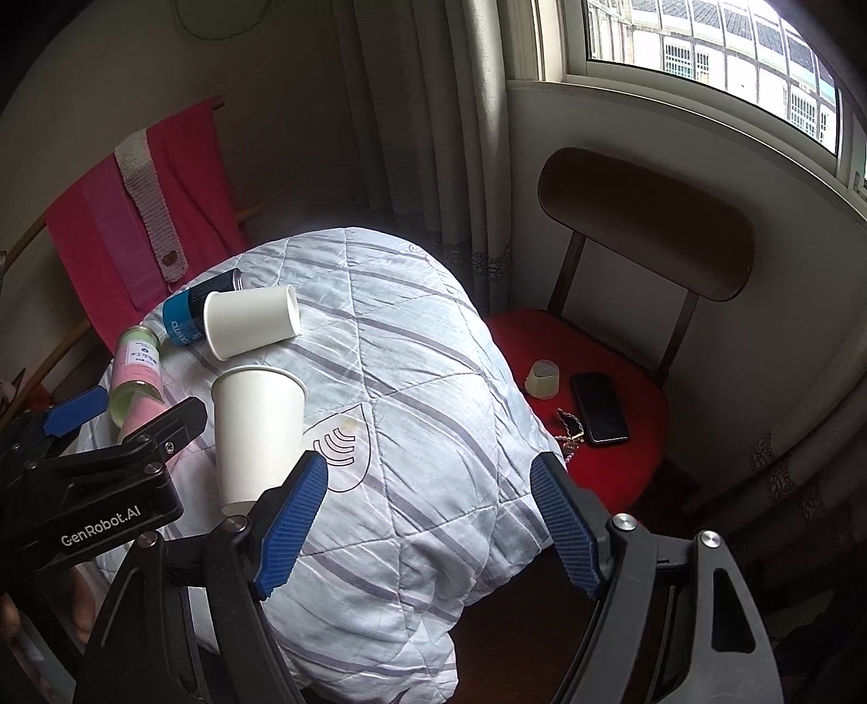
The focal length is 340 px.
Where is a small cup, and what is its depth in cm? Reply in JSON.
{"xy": [542, 377], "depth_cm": 55.5}
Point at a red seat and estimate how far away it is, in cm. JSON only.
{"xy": [631, 377], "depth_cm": 56.4}
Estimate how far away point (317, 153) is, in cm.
120.1
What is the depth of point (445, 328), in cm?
29.9
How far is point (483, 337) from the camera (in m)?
0.305
